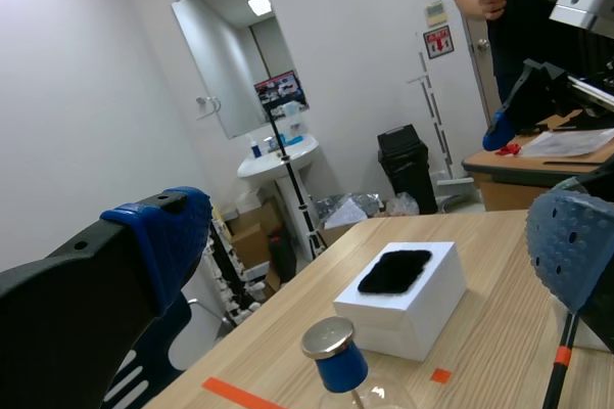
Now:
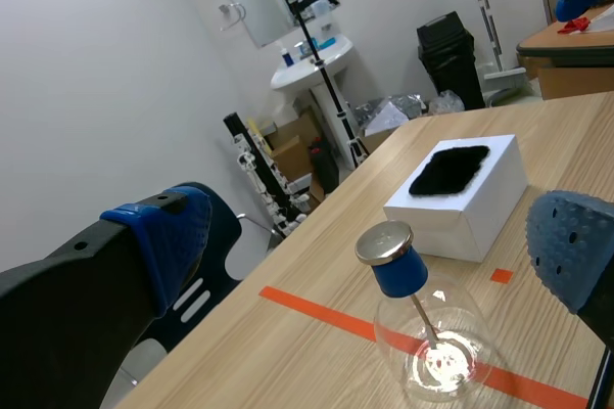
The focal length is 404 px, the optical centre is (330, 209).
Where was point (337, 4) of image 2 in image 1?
[307, 107]
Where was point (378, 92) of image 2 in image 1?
[339, 189]
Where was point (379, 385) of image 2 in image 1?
out of view
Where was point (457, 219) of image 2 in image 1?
[400, 318]
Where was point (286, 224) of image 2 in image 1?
[238, 312]
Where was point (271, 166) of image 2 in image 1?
[229, 251]
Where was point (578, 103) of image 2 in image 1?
[511, 217]
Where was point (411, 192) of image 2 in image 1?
[359, 289]
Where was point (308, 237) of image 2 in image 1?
[258, 328]
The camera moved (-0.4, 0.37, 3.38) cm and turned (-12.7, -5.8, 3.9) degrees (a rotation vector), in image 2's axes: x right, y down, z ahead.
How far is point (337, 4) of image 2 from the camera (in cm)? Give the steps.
Same point in image 1: (307, 107)
Lens distortion: small
With the camera's turn undone = (307, 107) rotated by (12.7, 5.8, -3.9) degrees = (337, 5)
Disparity in y = 5 - 4 = 1 px, too small to triangulate
Depth by eye ≈ 239.5 cm
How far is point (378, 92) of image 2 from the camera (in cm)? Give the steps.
Same point in image 1: (339, 189)
Lens distortion: small
With the camera's turn undone = (339, 189) rotated by (12.7, 5.8, -3.9) degrees = (377, 94)
Disparity in y = 94 - 92 = 2 px, too small to triangulate
Depth by eye ≈ 262.1 cm
